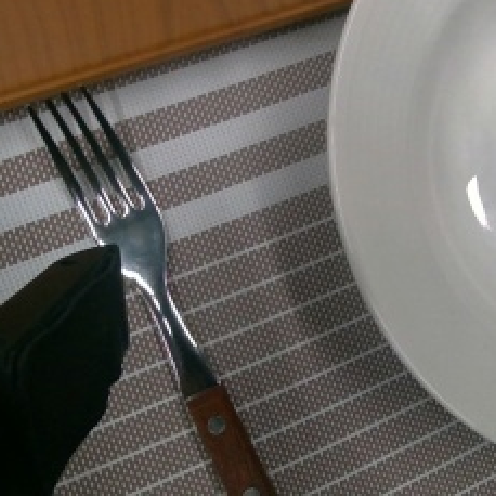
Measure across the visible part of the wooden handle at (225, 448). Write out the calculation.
True size ≈ 1.4 cm
Endpoints: (210, 456), (247, 438)
Size in pixels = sqrt((247 - 210)^2 + (456 - 438)^2) = 41 px
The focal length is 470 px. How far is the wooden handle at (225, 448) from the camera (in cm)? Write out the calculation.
Distance = focal length * true size / size in pixels = 470 * 1.4 / 41 = 16.0 cm
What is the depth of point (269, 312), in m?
0.170
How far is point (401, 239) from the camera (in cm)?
14.9
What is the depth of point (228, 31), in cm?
16.2
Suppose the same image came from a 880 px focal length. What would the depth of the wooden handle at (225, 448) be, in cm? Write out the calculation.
Distance = focal length * true size / size in pixels = 880 * 1.4 / 41 = 30.0 cm
